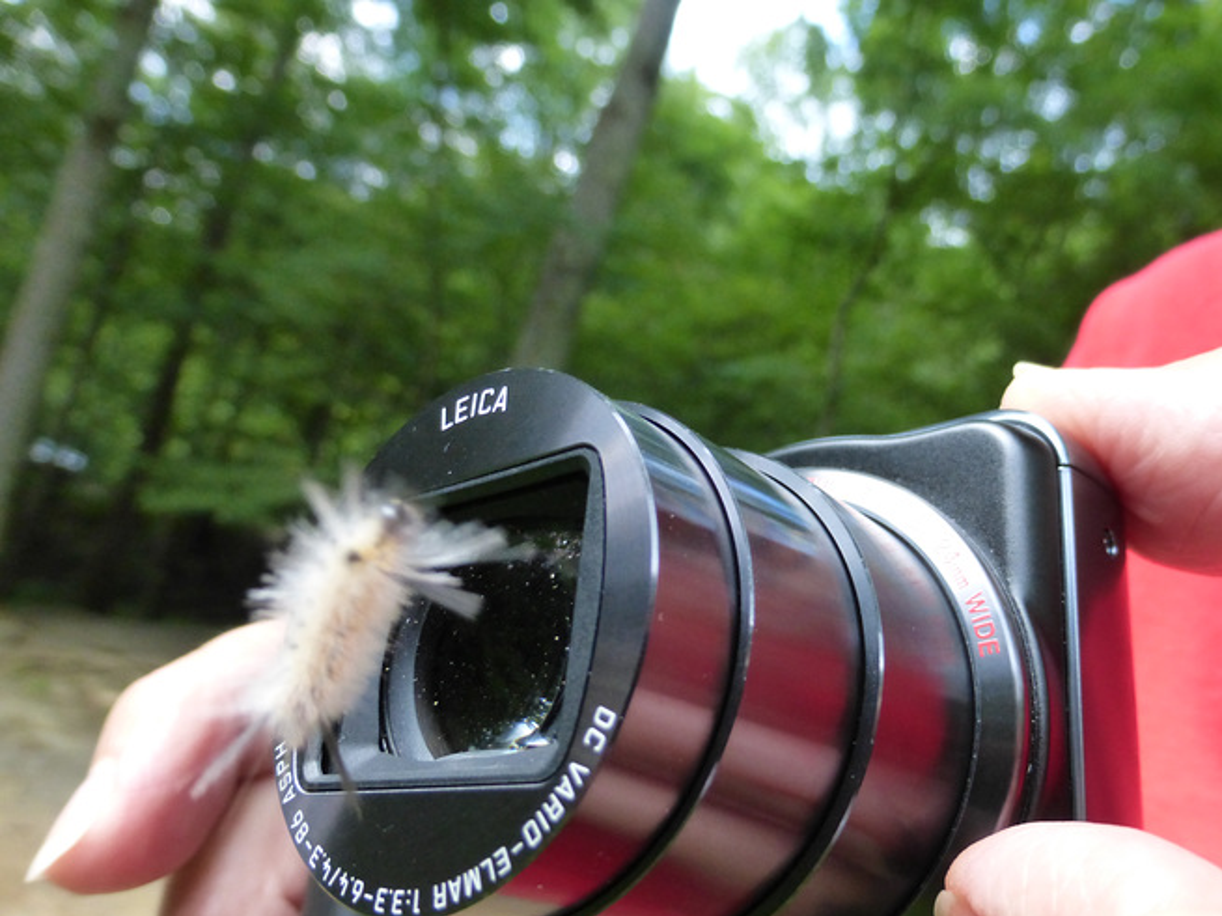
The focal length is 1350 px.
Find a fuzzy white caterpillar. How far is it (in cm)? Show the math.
Pixel: (349, 605)
Endpoints: (196, 795), (420, 512)
Size in the image = sqrt((420 - 196)^2 + (795 - 512)^2) = 361 px
True size: about 3.4 cm
Depth = focal length * true size / size in the image = 1350 * 3.4 / 361 = 12.7 cm
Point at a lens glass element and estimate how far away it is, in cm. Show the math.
Pixel: (504, 638)
Endpoints: (458, 754), (562, 485)
Size in the image = sqrt((562 - 458)^2 + (754 - 485)^2) = 288 px
True size: about 2.7 cm
Depth = focal length * true size / size in the image = 1350 * 2.7 / 288 = 12.7 cm
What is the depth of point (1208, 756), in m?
0.190
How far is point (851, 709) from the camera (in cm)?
12.5
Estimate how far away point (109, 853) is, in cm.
16.5
